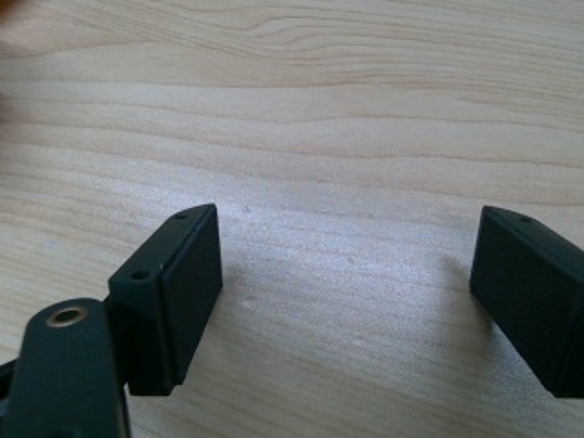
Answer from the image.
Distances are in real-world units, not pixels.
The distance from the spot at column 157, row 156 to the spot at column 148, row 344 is seventy-seven millimetres.
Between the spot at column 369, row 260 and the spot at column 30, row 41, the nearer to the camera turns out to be the spot at column 369, row 260.
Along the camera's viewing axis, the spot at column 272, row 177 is one hundred twenty millimetres out.
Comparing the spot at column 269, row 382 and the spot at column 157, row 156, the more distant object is the spot at column 157, row 156.
